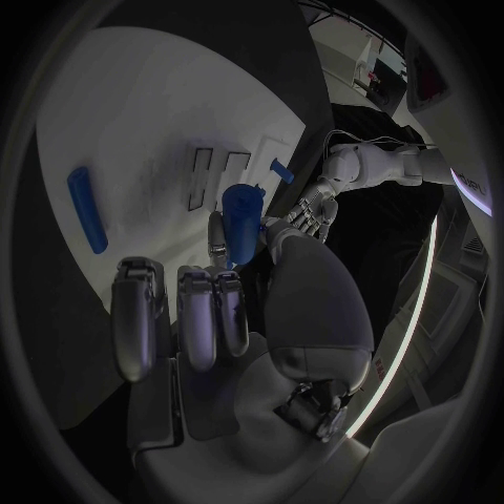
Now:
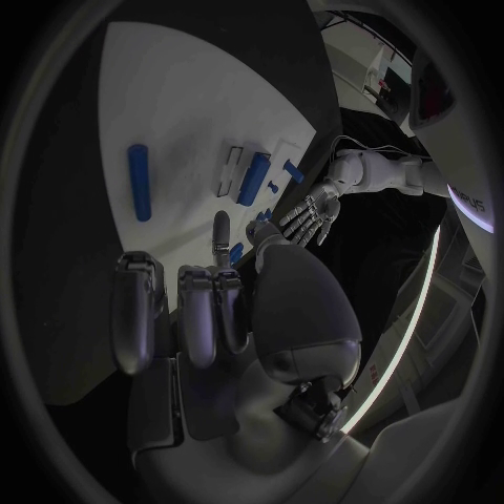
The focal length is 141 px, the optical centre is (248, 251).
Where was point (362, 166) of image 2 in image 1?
[358, 160]
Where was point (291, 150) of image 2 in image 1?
[278, 148]
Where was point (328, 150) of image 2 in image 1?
[320, 147]
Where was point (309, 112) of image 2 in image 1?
[296, 105]
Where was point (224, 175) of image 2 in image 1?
[193, 185]
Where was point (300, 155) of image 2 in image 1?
[290, 153]
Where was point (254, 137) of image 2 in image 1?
[229, 135]
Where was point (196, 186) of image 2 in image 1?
[162, 202]
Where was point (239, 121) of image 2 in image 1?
[207, 117]
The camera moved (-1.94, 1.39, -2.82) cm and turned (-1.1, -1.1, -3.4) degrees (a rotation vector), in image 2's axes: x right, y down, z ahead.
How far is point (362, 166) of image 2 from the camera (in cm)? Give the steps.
Match in image 1: (358, 160)
Lens distortion: too large to triangulate
Depth ≈ 31.6 cm
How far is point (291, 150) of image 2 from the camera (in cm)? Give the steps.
Match in image 1: (278, 148)
Lens distortion: too large to triangulate
Depth ≈ 25.6 cm
